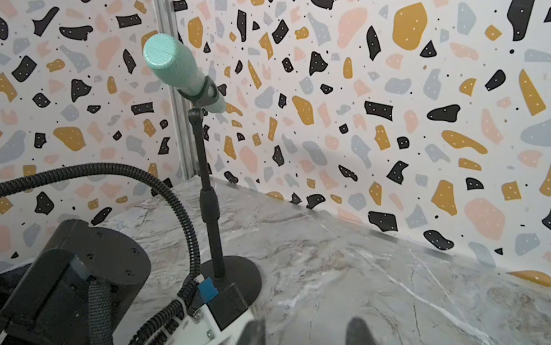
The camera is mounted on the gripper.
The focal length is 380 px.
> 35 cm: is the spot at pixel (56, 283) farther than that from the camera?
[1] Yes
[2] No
[2] No
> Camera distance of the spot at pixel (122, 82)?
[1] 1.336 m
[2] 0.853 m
[2] 0.853 m
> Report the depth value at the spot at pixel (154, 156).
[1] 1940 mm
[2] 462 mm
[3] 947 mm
[3] 947 mm
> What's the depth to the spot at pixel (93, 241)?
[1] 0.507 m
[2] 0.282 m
[2] 0.282 m
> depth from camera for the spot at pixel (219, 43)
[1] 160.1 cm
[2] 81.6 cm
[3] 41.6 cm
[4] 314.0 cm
[2] 81.6 cm
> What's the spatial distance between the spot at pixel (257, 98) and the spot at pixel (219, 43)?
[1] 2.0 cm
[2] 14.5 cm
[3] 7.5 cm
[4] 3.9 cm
[2] 14.5 cm
